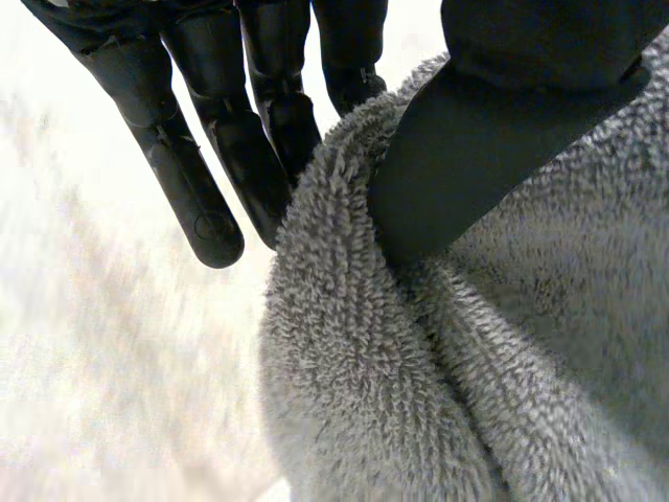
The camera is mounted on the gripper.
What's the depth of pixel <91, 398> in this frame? roughly 55.6 cm
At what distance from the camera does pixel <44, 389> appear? roughly 52.5 cm
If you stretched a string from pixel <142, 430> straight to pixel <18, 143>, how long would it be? roughly 42.9 cm
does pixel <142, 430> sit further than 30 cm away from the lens yep
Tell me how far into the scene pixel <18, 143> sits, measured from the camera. roughly 54.2 cm
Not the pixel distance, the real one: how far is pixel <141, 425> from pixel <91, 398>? roughly 7.9 cm
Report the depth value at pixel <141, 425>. roughly 58.8 cm
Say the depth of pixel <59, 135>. roughly 57.6 cm
